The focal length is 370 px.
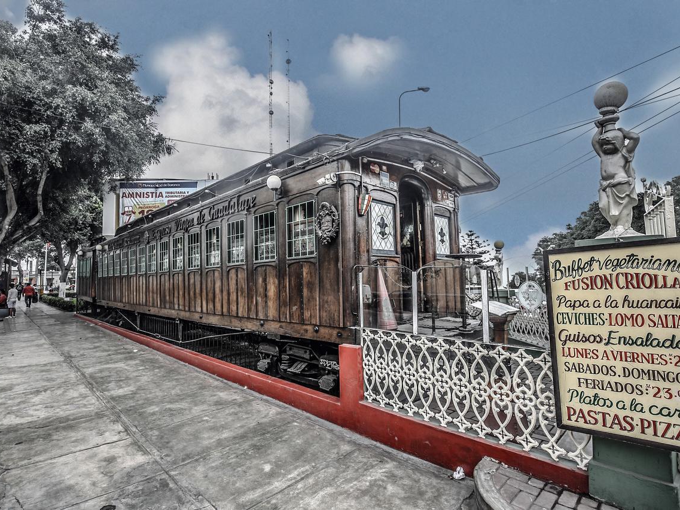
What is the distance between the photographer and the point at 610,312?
7.93 ft

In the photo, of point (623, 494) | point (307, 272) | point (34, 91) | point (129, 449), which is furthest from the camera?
point (34, 91)

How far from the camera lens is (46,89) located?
11706 mm

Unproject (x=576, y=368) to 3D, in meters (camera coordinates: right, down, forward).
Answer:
(1.60, 0.77, 2.54)

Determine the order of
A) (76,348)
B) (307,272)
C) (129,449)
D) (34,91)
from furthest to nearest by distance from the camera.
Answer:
1. (34,91)
2. (76,348)
3. (307,272)
4. (129,449)

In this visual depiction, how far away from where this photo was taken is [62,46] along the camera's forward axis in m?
12.9

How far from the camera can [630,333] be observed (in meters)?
2.35

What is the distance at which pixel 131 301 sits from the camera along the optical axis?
12018 mm

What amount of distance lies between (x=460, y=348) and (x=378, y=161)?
300cm

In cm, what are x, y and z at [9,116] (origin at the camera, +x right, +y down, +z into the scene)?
(-1068, -446, 1147)

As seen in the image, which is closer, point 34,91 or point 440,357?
point 440,357

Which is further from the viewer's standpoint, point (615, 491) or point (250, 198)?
point (250, 198)

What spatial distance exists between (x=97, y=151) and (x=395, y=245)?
41.2 feet

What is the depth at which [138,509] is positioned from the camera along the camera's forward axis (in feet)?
8.76

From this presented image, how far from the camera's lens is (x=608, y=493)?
2346 mm

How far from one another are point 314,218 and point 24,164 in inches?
524

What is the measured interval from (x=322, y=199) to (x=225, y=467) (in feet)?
10.9

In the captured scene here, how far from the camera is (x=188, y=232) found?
28.1 ft

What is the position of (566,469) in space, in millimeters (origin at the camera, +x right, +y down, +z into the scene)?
(1532, 1454, 2539)

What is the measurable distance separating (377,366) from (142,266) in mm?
9909

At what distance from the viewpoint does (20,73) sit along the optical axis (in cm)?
1118

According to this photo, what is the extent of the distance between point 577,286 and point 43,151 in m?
15.3
